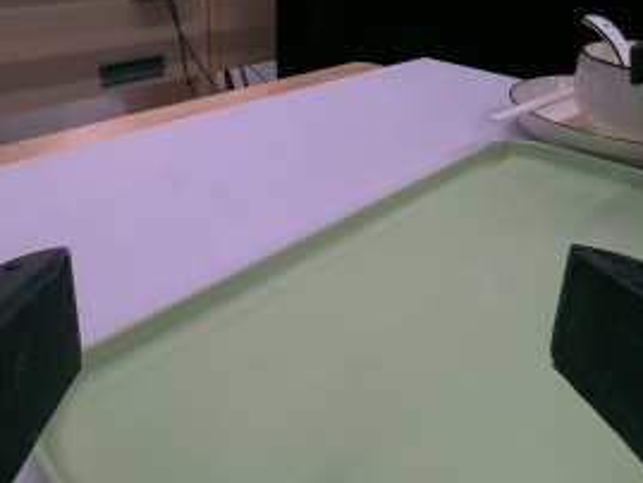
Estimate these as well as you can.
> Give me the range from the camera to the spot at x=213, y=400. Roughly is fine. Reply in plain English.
The spot at x=213, y=400 appears at a camera distance of 189mm.
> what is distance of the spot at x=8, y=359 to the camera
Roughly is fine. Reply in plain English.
The range from the camera to the spot at x=8, y=359 is 67mm.
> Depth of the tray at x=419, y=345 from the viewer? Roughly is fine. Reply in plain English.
The distance between the lens and the tray at x=419, y=345 is 224mm.
